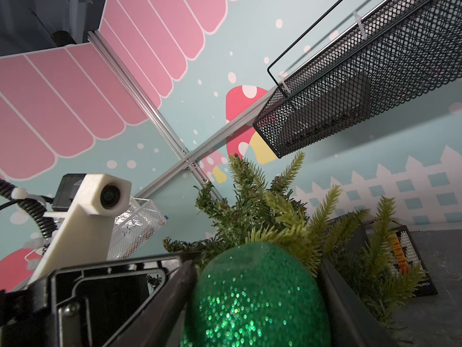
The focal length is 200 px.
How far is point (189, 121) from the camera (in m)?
0.729
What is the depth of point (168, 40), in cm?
59.5
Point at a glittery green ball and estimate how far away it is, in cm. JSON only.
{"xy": [258, 303], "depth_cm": 6.7}
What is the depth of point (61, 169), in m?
0.574
